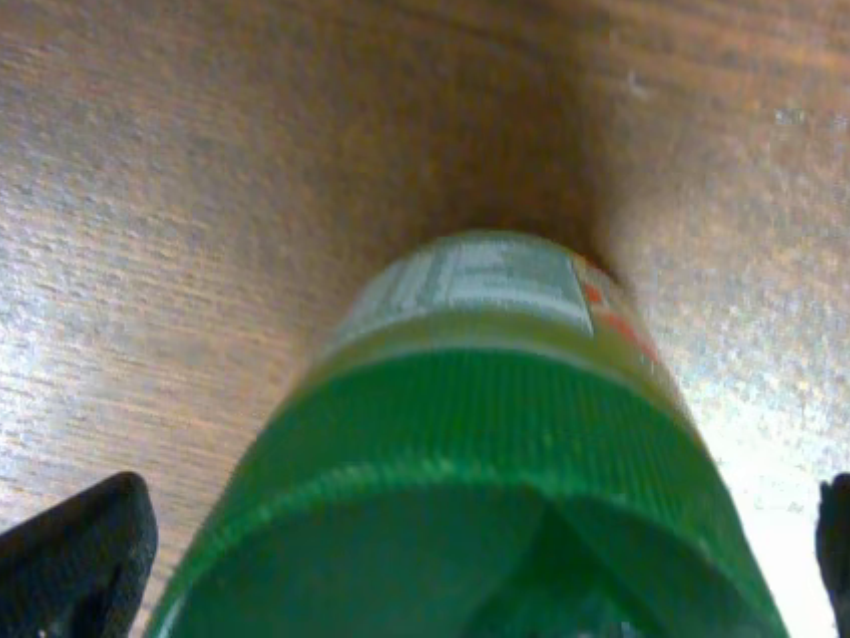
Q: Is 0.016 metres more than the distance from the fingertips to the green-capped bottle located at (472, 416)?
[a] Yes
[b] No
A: [b] No
